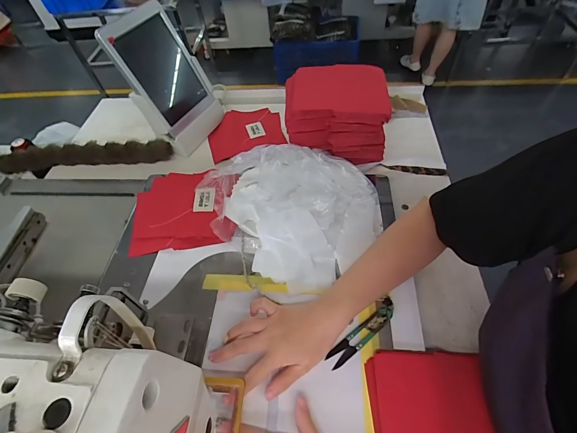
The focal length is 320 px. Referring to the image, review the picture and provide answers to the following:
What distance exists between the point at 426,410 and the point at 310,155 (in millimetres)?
376

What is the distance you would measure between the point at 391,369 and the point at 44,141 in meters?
1.218

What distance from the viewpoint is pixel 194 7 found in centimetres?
231.7

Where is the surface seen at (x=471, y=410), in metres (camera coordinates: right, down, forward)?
(0.207, 0.219, 0.357)

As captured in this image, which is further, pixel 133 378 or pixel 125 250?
pixel 125 250

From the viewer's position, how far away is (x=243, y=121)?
2.334 feet

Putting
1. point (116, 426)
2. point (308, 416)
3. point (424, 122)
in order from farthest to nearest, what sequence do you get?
point (424, 122) → point (308, 416) → point (116, 426)

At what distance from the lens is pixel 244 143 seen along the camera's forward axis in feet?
2.218

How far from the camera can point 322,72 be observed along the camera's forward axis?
2.034 feet

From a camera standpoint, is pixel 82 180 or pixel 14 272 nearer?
pixel 14 272

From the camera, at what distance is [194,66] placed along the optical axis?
642 millimetres

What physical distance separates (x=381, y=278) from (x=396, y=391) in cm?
12.9

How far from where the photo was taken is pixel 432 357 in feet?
1.246

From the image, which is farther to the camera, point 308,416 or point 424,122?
point 424,122

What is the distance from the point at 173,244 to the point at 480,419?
18.42 inches

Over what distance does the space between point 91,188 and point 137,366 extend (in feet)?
1.821

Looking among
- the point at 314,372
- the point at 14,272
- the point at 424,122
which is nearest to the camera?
the point at 314,372

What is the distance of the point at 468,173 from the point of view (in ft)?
7.038

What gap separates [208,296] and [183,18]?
2546 millimetres

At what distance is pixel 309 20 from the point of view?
2.285m

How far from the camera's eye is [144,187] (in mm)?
583

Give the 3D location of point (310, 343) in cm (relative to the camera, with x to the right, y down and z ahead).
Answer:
(2.6, 15.1, 37.6)

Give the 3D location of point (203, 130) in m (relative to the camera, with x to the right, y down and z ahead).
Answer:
(-0.184, -0.185, 0.680)
